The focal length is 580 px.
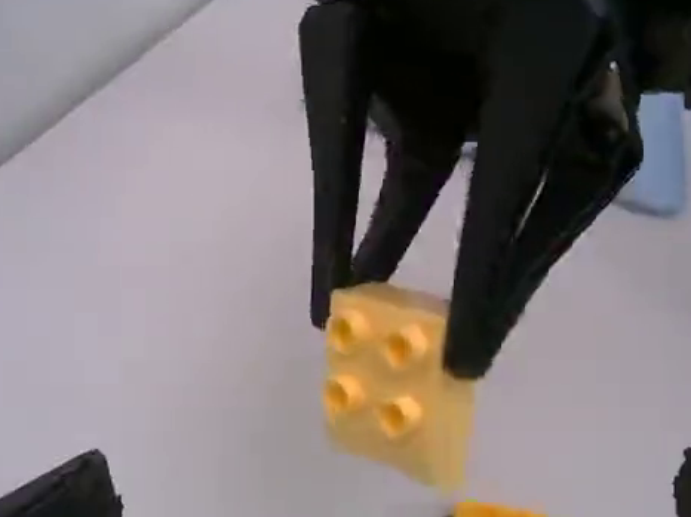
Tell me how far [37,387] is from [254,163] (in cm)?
23.8

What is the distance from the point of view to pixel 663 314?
16.57 inches

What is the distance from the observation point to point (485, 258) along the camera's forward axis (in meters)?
0.117

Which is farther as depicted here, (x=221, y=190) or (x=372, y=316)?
(x=221, y=190)

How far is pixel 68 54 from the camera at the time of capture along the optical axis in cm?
53.1

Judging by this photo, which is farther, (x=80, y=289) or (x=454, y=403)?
(x=80, y=289)

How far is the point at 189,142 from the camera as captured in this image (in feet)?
1.675

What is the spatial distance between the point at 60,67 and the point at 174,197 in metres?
0.177

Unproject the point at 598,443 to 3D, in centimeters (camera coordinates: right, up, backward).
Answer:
(15.8, -11.6, -34.7)

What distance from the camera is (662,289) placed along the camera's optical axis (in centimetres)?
43.9

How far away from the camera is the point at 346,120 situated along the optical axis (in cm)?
13.9

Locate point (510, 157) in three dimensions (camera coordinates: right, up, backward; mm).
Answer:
(33, 20, -114)

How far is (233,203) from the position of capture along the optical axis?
46.4 centimetres

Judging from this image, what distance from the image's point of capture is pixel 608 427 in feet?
1.164

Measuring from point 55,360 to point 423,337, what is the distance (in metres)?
0.307

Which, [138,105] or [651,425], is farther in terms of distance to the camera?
[138,105]

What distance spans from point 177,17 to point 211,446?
20.21 inches

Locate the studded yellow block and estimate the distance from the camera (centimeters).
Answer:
[395, 381], 13.0 centimeters
